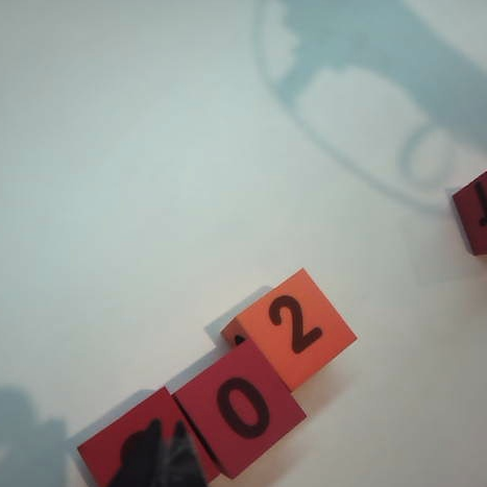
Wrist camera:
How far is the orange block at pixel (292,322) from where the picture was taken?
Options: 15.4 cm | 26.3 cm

26.3 cm

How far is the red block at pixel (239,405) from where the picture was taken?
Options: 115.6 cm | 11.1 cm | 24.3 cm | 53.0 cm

24.3 cm

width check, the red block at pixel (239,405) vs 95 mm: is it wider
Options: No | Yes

No

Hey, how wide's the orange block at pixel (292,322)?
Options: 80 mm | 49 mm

49 mm

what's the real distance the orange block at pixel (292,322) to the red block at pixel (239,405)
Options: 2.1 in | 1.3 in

2.1 in

